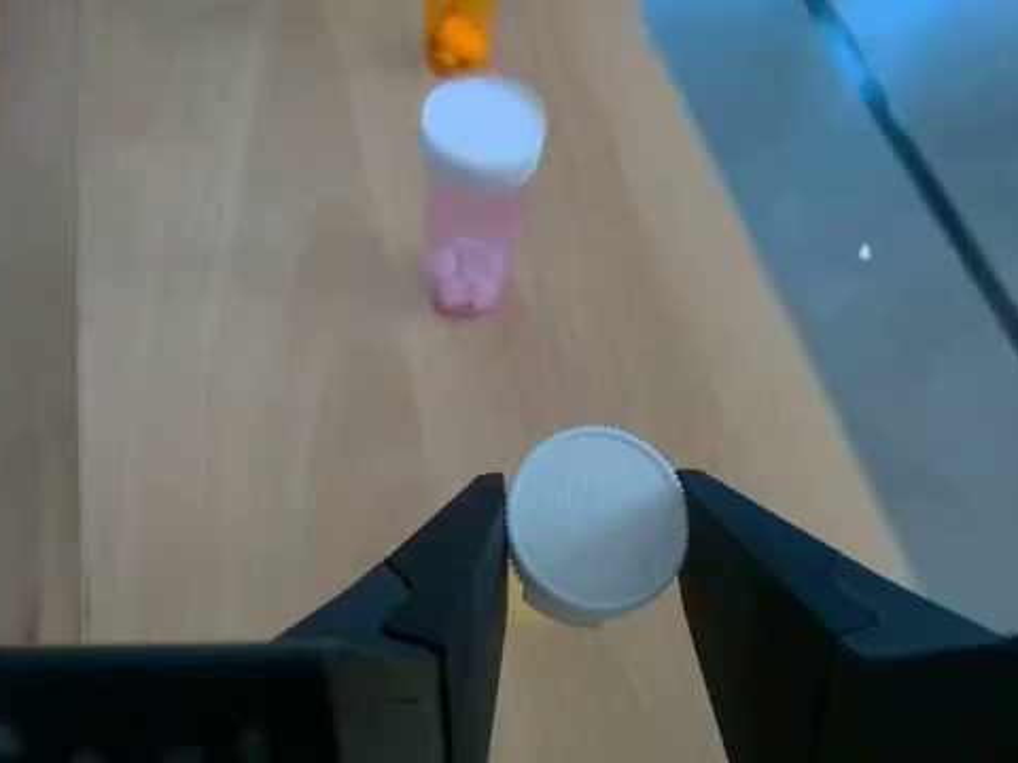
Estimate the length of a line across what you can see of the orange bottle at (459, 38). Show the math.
Real size: about 2.1 cm
Edge pixels: (425, 38), (488, 38)
Size in the image = 488 - 425 = 63 px
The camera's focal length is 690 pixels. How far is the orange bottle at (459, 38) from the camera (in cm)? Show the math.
Depth = focal length * real size / size in the image = 690 * 2.1 / 63 = 23.0 cm
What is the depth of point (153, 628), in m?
0.147
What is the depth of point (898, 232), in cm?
163.8
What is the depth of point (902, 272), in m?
1.583
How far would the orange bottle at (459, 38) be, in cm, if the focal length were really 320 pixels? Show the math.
Depth = focal length * real size / size in the image = 320 * 2.1 / 63 = 10.7 cm
